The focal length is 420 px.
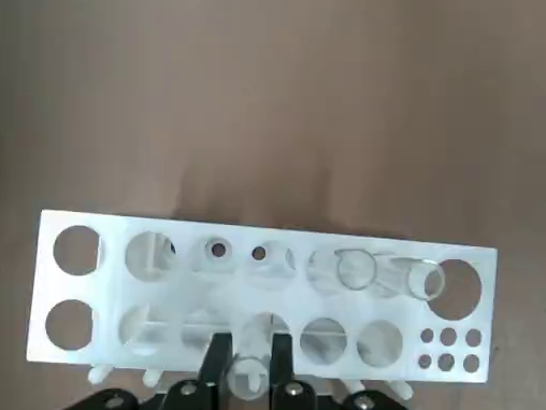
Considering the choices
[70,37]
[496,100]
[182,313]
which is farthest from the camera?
[496,100]

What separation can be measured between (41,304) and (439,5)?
32.3cm

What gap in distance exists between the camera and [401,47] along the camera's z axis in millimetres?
307

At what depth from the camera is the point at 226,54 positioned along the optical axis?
0.968 feet

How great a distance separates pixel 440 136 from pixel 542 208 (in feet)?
0.313

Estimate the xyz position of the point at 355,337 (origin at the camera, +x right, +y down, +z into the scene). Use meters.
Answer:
(0.039, 0.063, 0.194)

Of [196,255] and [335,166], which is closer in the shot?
[196,255]

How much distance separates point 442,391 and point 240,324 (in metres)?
0.188

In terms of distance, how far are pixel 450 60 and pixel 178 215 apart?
0.746ft

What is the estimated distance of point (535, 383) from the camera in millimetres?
298

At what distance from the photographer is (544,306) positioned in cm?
30.3

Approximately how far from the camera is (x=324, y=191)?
0.295 metres

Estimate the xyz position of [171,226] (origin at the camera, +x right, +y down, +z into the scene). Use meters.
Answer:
(-0.047, 0.010, 0.195)

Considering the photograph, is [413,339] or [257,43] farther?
[257,43]

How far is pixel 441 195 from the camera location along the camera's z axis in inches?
11.89

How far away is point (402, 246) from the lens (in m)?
0.196

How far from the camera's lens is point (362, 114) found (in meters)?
0.301

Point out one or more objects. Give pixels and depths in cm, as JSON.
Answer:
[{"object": "white test tube rack", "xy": [301, 329], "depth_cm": 19.2}]
